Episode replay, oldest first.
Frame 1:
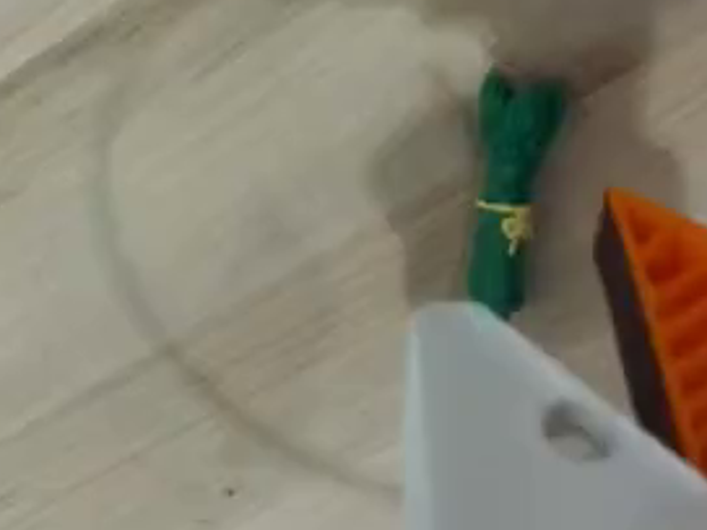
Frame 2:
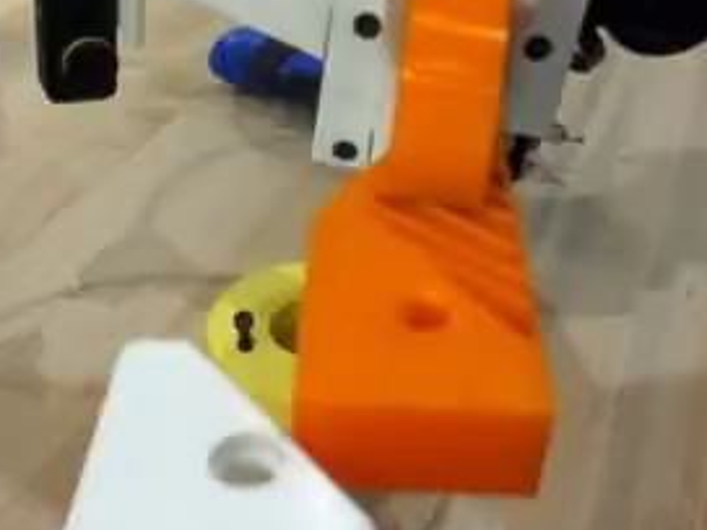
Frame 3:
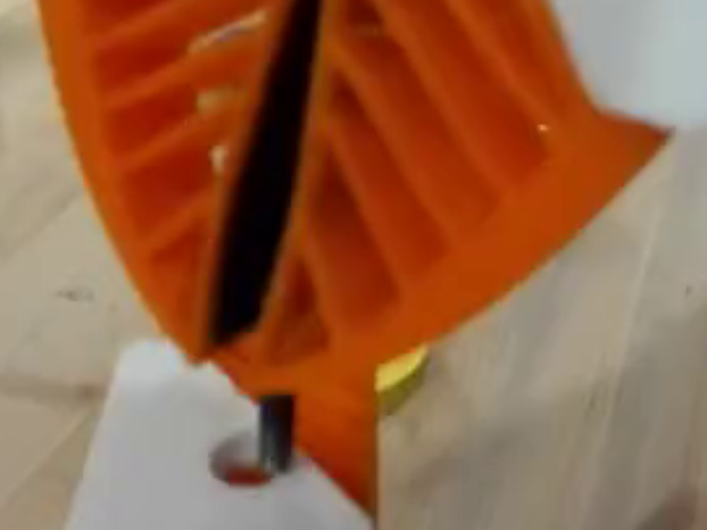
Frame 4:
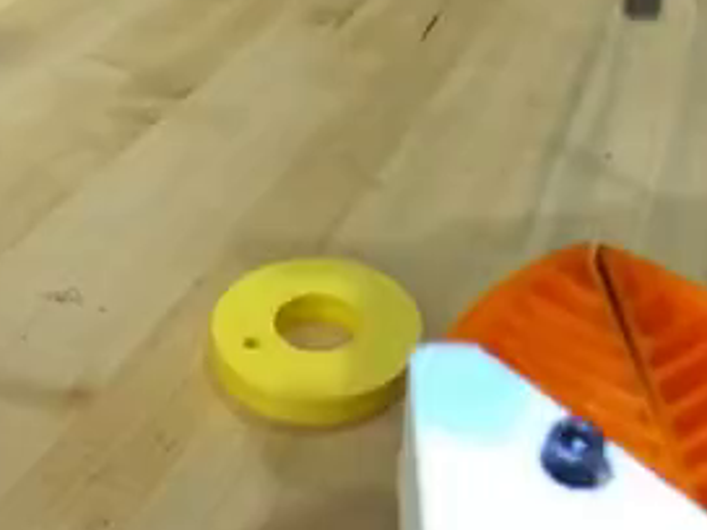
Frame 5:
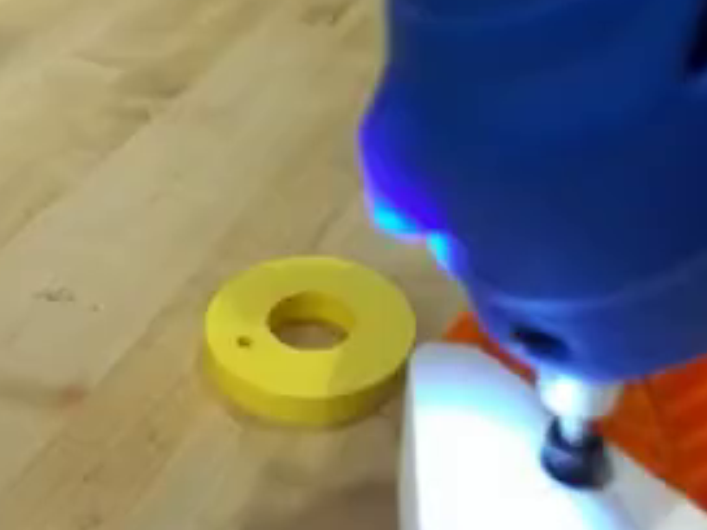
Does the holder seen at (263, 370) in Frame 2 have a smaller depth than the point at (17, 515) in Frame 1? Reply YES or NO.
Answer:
YES
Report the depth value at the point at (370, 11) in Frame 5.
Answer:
about 70.2 centimetres
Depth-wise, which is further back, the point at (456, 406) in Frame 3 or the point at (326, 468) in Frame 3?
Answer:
the point at (456, 406) in Frame 3
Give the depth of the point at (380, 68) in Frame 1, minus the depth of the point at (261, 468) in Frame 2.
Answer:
26.1 centimetres
